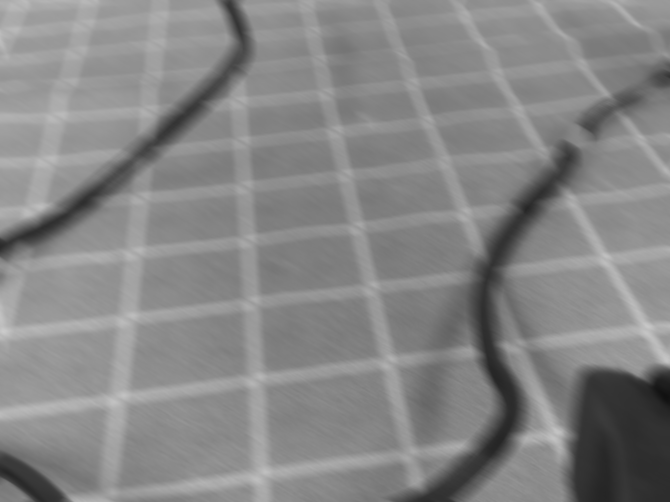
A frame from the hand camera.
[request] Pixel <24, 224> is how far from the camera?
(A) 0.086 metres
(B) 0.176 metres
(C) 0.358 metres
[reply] (C) 0.358 metres
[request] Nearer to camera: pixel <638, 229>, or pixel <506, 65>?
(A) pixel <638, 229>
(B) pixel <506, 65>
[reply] (A) pixel <638, 229>
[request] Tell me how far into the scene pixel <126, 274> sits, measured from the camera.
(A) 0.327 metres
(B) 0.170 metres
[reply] (A) 0.327 metres
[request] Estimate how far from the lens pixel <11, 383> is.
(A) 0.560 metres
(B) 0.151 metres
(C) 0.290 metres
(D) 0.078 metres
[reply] (C) 0.290 metres
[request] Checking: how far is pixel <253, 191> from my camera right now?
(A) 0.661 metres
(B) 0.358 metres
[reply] (B) 0.358 metres
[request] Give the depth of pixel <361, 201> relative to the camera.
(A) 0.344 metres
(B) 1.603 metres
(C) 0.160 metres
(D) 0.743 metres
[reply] (A) 0.344 metres
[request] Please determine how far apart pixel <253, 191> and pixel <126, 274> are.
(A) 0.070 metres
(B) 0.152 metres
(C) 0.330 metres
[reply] (A) 0.070 metres
